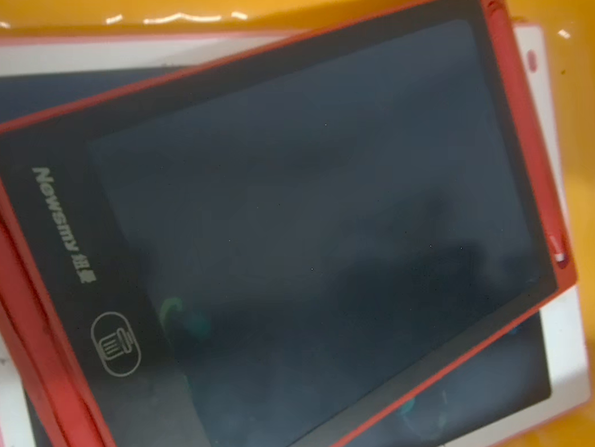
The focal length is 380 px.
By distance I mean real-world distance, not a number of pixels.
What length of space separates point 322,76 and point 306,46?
12 mm

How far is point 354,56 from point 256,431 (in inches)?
5.47

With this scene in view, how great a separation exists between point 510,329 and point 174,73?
178 millimetres

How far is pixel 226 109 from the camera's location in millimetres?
137

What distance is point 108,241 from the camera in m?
0.12

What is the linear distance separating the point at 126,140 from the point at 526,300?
7.30 inches

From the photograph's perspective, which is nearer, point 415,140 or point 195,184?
point 195,184

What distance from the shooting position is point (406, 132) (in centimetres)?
16.7

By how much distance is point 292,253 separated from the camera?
0.14 metres

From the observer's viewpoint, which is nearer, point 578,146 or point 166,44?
point 166,44

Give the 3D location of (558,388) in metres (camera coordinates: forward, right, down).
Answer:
(0.212, 0.137, 0.083)

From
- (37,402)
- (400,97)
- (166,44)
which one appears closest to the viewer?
(37,402)

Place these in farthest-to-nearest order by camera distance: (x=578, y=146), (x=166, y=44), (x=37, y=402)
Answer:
1. (x=578, y=146)
2. (x=166, y=44)
3. (x=37, y=402)

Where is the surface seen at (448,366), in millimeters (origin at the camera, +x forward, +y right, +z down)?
(169, 64, 58)

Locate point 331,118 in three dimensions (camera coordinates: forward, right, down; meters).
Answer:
(0.154, 0.012, -0.037)

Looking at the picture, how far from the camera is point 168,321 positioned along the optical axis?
123mm

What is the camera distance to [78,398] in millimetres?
113

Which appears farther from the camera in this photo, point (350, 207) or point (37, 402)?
point (350, 207)

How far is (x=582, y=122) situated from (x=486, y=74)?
74 mm

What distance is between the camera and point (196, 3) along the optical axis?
0.470ft

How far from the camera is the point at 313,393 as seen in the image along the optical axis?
0.14m

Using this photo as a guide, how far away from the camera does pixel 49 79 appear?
125 mm

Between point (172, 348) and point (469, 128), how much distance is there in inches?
5.98
